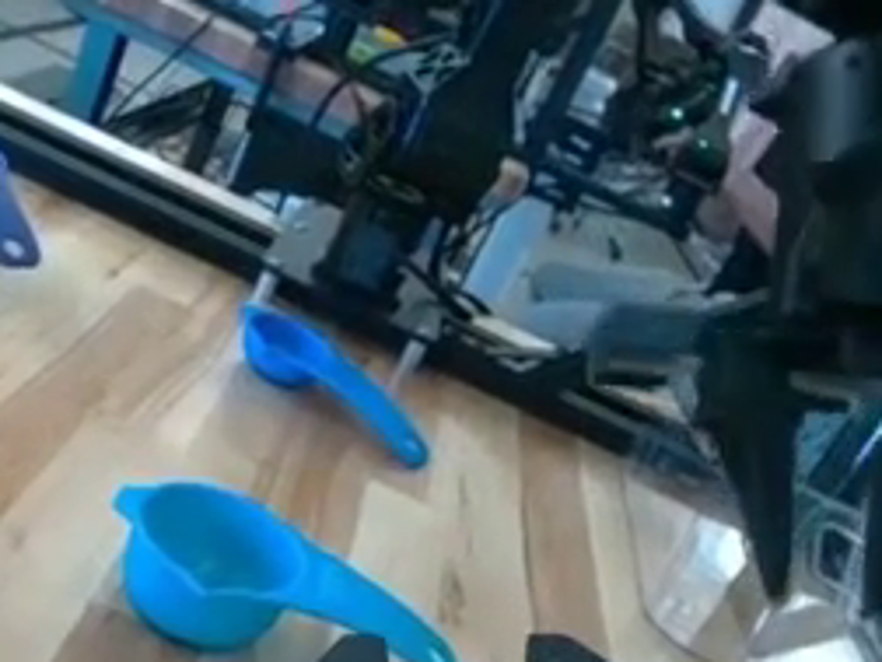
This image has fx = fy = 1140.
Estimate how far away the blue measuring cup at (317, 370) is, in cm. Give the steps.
Real span ≈ 11.7 cm
Edge pixels: (243, 325), (422, 435)
Span in the image = sqrt((422 - 243)^2 + (435 - 325)^2) = 210 px
Distance = focal length * real span / span in the image = 1140 * 11.7 / 210 = 63.5 cm
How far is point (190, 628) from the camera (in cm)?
39.6
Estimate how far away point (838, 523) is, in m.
0.527
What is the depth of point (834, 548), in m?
0.534
